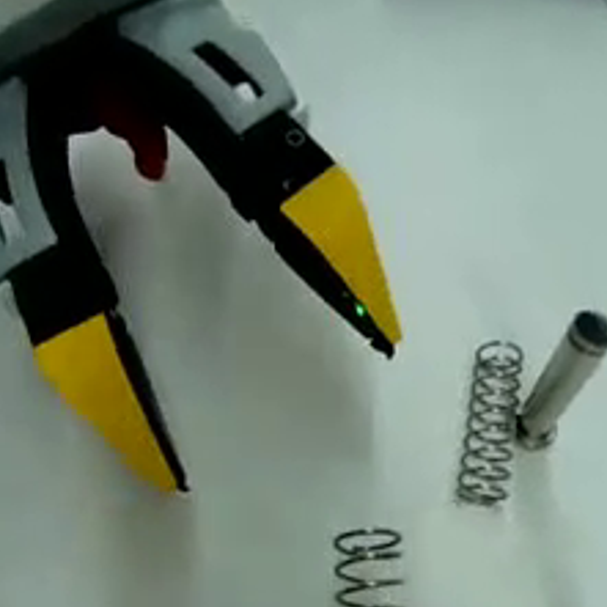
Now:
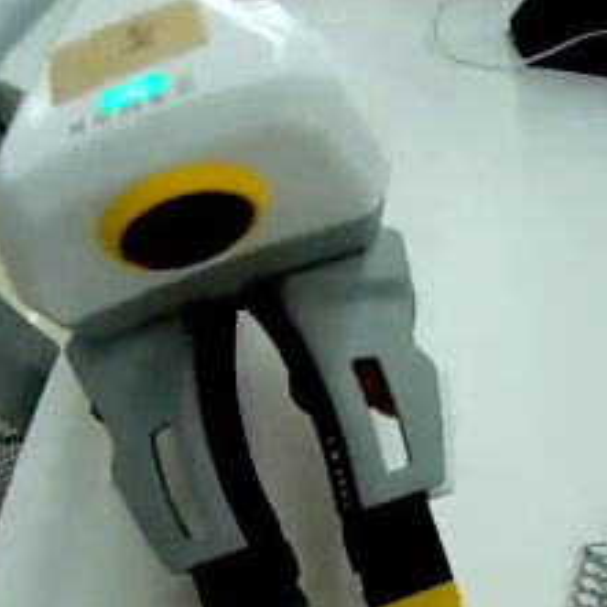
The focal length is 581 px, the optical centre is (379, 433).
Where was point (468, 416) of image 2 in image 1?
hidden
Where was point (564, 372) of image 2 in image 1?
[435, 200]
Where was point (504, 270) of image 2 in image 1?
[364, 123]
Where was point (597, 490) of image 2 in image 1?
[485, 304]
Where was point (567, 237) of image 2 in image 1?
[431, 89]
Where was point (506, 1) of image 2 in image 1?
out of view
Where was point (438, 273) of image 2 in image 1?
hidden
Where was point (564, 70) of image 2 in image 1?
out of view
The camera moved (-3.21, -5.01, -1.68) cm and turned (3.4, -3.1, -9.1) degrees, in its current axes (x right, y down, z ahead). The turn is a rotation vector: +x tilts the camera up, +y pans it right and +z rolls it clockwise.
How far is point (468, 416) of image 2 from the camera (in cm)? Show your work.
In image 1: hidden, so can't triangulate
Estimated depth ≈ 23.3 cm
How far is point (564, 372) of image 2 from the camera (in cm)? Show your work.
In image 1: (435, 200)
Lens distortion: too large to triangulate
Estimated depth ≈ 24.7 cm
